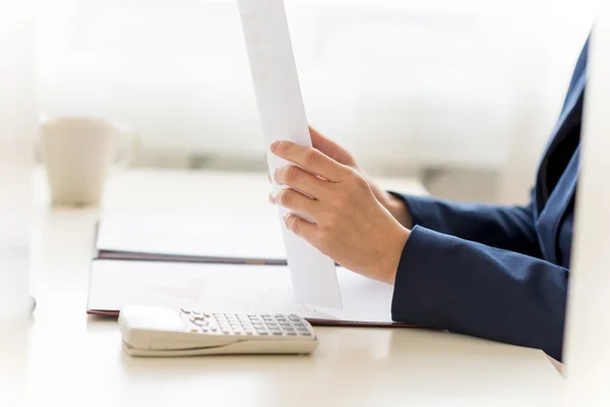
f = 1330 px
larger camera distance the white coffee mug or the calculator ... white coffee mug
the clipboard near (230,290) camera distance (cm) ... 119.8
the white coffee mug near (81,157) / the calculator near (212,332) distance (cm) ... 61.2
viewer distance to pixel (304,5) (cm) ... 180.9
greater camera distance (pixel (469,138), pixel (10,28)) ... pixel (469,138)
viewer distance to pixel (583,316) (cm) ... 76.3
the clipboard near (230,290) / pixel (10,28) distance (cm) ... 43.5
